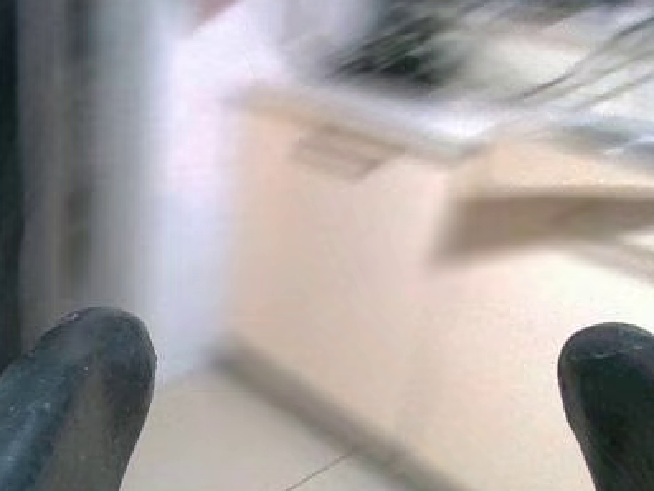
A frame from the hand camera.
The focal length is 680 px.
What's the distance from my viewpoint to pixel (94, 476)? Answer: 7.6 cm
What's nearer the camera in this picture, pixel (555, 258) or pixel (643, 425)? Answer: Pixel (643, 425)
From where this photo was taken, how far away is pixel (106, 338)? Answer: 8.5 cm
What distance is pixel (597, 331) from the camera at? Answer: 10.0 cm
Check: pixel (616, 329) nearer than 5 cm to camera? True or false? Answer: False
